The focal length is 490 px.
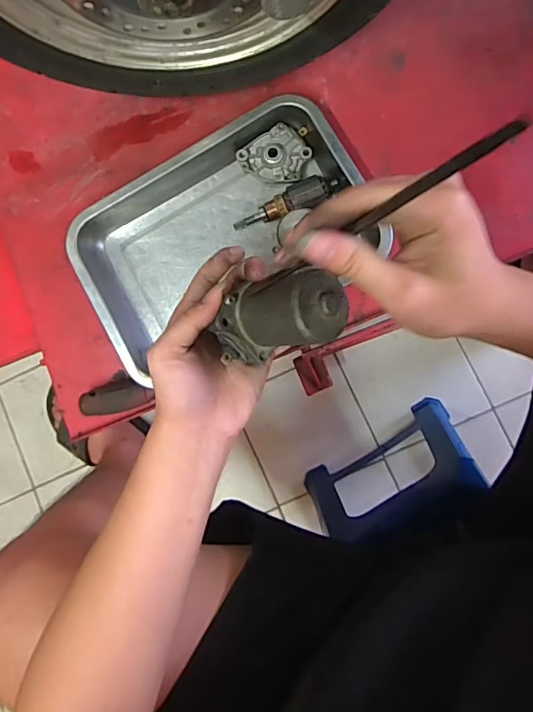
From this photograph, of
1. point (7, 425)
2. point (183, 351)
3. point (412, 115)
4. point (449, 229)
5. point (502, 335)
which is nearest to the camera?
point (449, 229)

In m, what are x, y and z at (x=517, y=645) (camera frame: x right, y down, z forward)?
(0.132, 0.147, 0.296)

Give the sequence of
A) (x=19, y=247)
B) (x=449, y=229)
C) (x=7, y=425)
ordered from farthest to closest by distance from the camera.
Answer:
1. (x=7, y=425)
2. (x=19, y=247)
3. (x=449, y=229)

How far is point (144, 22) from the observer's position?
0.37 meters

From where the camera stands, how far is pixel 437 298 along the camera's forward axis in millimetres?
252

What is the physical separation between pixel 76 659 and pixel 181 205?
409 millimetres

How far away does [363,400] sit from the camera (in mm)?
872

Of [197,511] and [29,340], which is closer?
[197,511]

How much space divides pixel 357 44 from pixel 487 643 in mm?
552

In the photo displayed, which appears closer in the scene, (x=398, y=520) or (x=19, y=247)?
(x=19, y=247)

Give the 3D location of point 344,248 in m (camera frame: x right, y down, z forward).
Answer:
(0.041, -0.058, 0.251)

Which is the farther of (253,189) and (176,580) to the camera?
(253,189)

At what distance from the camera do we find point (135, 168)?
1.794 feet

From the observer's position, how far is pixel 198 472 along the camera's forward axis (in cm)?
37.3

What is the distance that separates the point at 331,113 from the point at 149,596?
483mm

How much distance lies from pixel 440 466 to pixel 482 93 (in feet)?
1.51

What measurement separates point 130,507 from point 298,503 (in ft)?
1.91

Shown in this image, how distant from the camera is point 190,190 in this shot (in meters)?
0.54

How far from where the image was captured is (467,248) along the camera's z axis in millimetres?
244

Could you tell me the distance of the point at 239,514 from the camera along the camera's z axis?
55.6cm

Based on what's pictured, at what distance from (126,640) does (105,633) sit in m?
0.01

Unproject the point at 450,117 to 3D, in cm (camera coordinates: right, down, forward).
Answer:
(20.4, -26.4, 50.3)

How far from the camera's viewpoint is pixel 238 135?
0.50m
